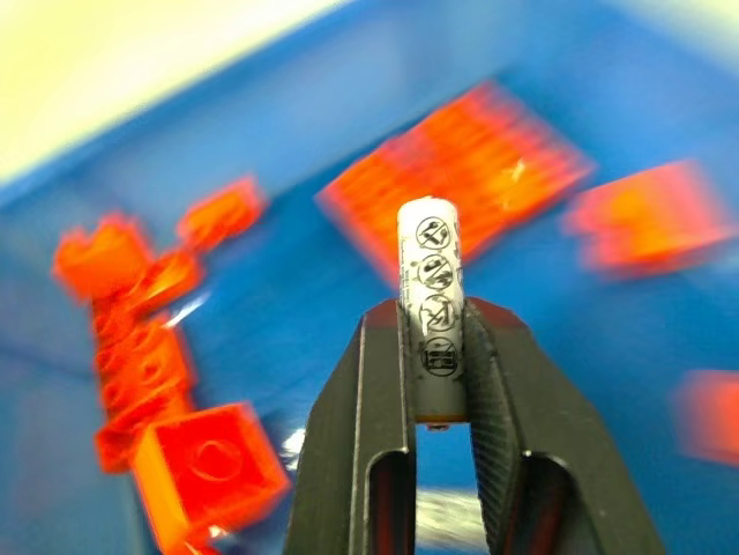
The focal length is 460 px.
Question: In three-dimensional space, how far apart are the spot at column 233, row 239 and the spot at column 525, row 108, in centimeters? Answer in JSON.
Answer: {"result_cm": 13.5}

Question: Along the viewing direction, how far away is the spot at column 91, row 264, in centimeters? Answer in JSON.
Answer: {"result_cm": 17.8}

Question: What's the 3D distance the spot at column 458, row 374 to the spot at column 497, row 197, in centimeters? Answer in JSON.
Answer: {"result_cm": 10.2}

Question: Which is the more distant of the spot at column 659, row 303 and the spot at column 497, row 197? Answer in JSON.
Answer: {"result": "spot at column 497, row 197"}

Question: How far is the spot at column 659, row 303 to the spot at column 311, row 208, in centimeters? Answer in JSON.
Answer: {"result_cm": 13.2}

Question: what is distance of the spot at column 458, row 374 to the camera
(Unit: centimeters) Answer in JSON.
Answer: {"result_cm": 8.5}

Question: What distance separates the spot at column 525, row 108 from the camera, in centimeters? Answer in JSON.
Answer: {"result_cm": 18.6}

